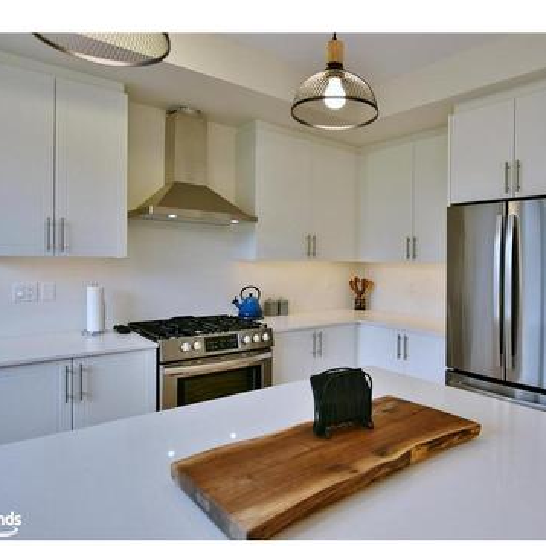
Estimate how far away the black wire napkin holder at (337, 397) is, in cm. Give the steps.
Opposite edges: (328, 369), (328, 436)
Actual size ≈ 18.0 cm
Apparent size = 436 - 369 = 67 px
Focal length ≈ 430 px
Distance = focal length · actual size / apparent size = 430 · 18.0 / 67 = 115.5 cm
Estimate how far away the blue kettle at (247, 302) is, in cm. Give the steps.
Opposite edges: (251, 285), (251, 319)
Actual size ≈ 27.1 cm
Apparent size = 319 - 285 = 34 px
Distance = focal length · actual size / apparent size = 430 · 27.1 / 34 = 342.7 cm
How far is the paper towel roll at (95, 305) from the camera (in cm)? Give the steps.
Opposite edges: (95, 283), (95, 334)
Actual size ≈ 30.5 cm
Apparent size = 334 - 283 = 51 px
Distance = focal length · actual size / apparent size = 430 · 30.5 / 51 = 257.2 cm
